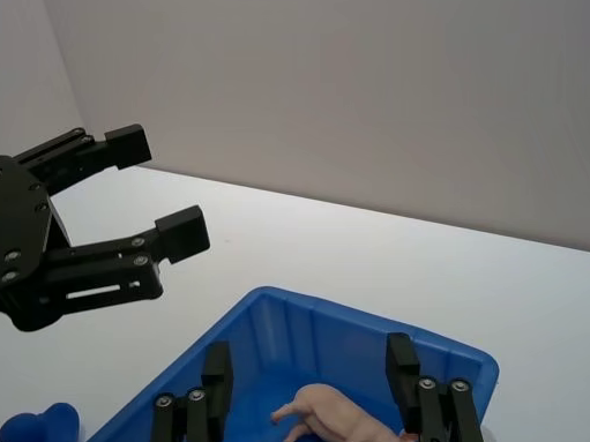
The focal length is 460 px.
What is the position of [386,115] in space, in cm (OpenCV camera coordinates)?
(10.4, -11.9, 52.1)

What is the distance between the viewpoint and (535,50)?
414mm

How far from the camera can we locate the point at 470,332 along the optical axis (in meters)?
0.380

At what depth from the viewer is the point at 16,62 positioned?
718mm

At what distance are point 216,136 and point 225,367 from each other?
565 mm

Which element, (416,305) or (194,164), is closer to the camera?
(416,305)

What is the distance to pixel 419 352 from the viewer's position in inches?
11.07

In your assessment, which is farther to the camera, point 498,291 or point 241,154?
point 241,154

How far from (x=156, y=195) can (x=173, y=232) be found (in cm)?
54.6

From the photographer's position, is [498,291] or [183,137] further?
[183,137]

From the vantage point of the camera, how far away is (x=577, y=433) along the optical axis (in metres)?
0.291

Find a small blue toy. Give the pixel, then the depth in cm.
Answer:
(38, 437), 29.2 cm

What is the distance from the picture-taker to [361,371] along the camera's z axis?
0.319m

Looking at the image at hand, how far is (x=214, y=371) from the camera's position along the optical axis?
0.493ft

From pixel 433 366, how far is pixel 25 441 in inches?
10.48

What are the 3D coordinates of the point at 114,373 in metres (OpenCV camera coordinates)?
(-0.156, 0.132, 0.388)

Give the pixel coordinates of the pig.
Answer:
(344,418)

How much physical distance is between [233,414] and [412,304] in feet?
0.626

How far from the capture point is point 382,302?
1.397 ft
